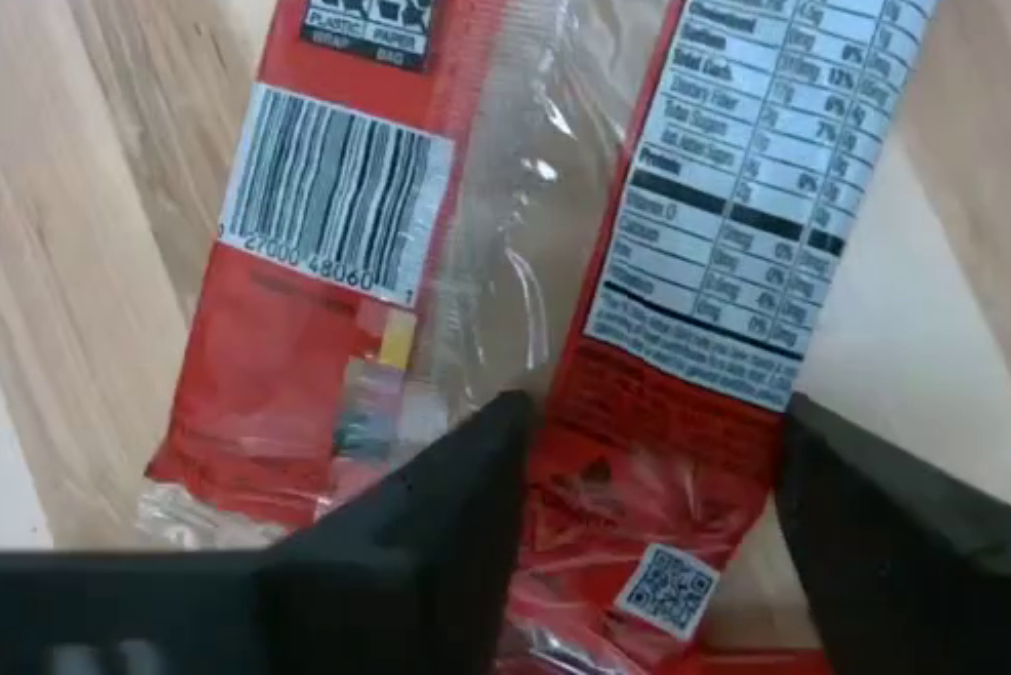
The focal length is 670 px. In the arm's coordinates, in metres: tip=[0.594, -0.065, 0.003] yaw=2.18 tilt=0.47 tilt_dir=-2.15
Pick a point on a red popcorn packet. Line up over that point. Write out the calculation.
Red popcorn packet: at (733, 327)
Where the gripper would land: (644, 421)
Offset right in the image ≈ 0.013 m
Offset up in the image ≈ 0.014 m
Image right, in the arm's axes = (cos(yaw), sin(yaw)) = (cos(2.18), sin(2.18)) = (-0.572, 0.820)
Image up, in the arm's axes = (-sin(yaw), cos(yaw)) = (-0.820, -0.572)
Move = offset right * image right + offset up * image up = 0.013 * (-0.572, 0.820) + 0.014 * (-0.820, -0.572) = (-0.019, 0.003) m
Goal = tip + move = (0.594, -0.065) + (-0.019, 0.003) = (0.575, -0.062) m
Length of the move = sqrt((-0.019)^2 + 0.003^2) = 0.019 m
Lined up before the move (within 0.02 m)? 0.019 < 0.02, so yes
